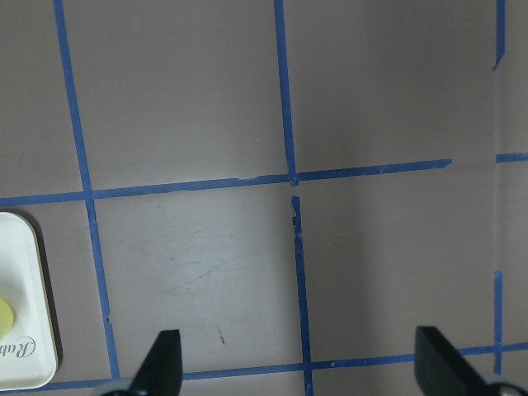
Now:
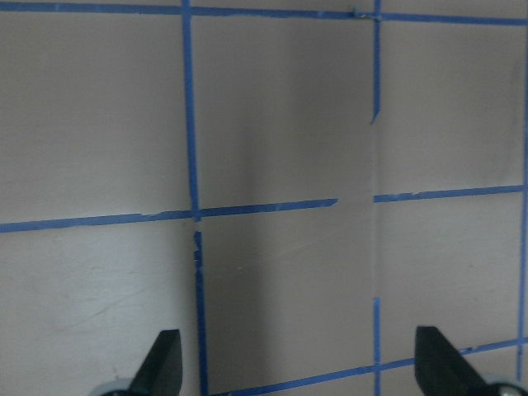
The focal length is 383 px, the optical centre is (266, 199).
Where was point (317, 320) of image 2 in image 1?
[426, 293]
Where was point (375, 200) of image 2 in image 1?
[499, 159]
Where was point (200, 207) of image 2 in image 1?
[297, 171]
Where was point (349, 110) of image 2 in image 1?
[467, 55]
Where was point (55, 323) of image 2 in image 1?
[163, 284]
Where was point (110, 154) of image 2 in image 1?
[207, 119]
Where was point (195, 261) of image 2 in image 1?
[294, 226]
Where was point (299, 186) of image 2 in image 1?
[407, 145]
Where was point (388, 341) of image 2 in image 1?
[511, 320]
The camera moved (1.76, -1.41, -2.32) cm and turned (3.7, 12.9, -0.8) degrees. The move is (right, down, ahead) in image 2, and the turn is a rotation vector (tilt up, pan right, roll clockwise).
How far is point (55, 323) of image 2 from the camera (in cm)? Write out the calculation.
In image 1: (163, 284)
Lens distortion: small
With the camera's turn undone = (163, 284) rotated by (-3.7, -12.9, 0.8) degrees = (58, 318)
Disparity in y = 318 - 323 = -5 px, too small to triangulate
Depth by eye ~ 44.5 cm
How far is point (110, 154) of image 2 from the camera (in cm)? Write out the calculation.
In image 1: (207, 119)
Lens distortion: small
With the camera's turn undone = (207, 119) rotated by (-3.7, -12.9, 0.8) degrees = (116, 139)
Disparity in y = 139 - 154 = -15 px
Pixels from centre = 139 - 199 = -60 px
Depth = (focal length * move down - pixels from centre * move ahead) / disparity = (383 * (-1.41) - (-60) * (-2.32)) / (-15) = (-540.03 - 139.2) / (-15) = -679.23 / (-15) = 45.3 cm
